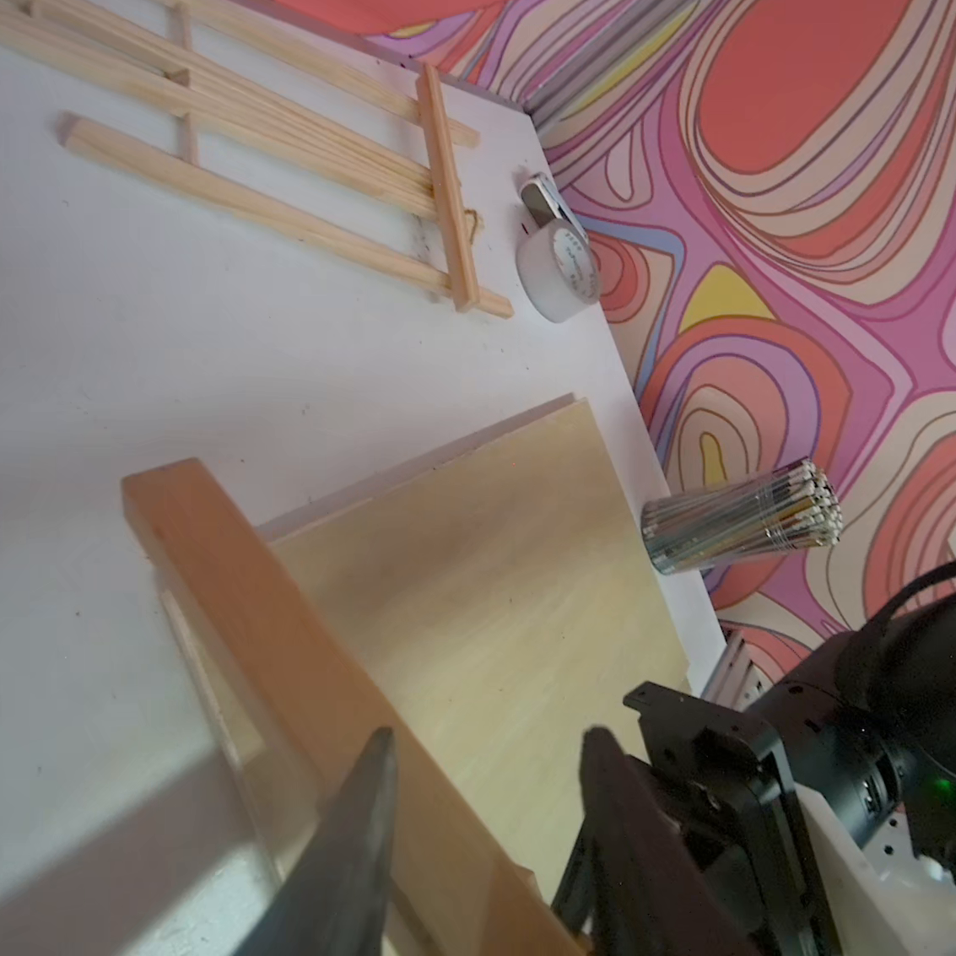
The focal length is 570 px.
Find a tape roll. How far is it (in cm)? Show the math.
Position in the image: (559, 272)
Edges: (537, 231), (580, 309)
Size in pixels = √((580 - 537)² + (309 - 231)²) = 89 px
Actual size ≈ 9.1 cm
Depth = focal length · actual size / size in pixels = 570 · 9.1 / 89 = 58.3 cm
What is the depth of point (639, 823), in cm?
7.1
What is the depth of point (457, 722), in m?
0.386
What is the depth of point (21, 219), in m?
0.287
